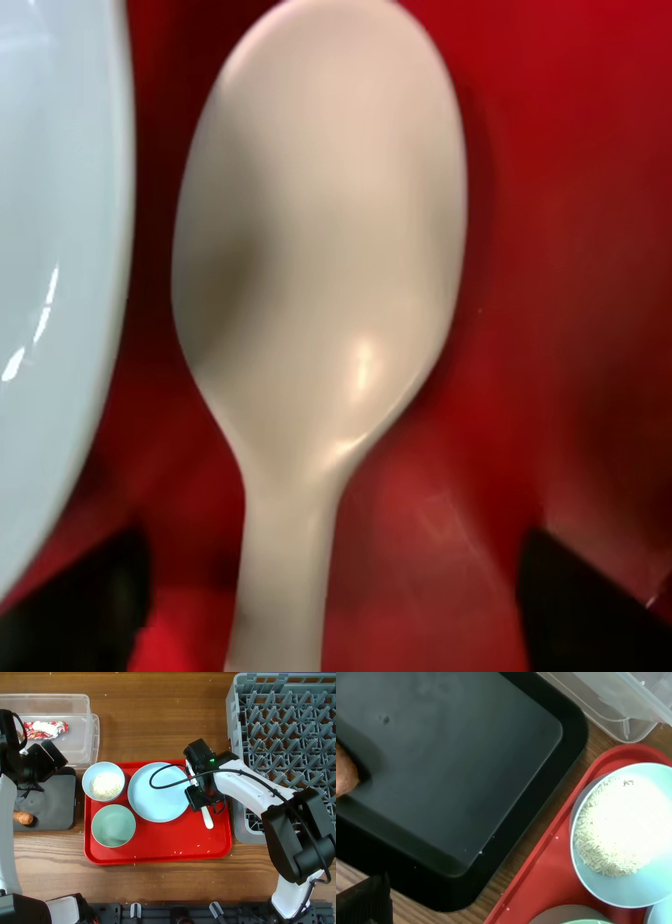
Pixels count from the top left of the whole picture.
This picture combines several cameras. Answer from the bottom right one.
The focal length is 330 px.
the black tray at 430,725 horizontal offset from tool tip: Left 96 mm.
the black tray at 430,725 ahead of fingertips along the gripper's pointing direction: 180 mm.
